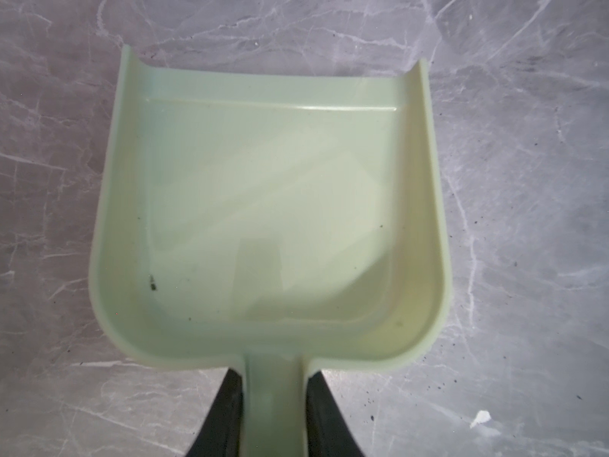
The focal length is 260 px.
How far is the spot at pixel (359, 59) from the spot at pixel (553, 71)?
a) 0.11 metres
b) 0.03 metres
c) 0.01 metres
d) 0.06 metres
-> a)
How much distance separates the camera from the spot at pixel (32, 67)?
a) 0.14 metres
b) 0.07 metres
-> a)
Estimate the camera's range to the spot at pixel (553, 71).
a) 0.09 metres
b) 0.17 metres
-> b)
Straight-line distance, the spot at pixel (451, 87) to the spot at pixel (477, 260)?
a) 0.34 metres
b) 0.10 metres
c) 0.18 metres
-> b)
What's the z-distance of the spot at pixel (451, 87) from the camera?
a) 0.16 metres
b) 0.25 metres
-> a)
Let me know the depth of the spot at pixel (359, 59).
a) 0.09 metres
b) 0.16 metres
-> b)
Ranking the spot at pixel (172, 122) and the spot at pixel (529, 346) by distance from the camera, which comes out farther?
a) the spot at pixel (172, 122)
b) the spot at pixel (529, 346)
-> b)
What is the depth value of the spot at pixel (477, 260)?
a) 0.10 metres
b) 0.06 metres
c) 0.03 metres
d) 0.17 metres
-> d)
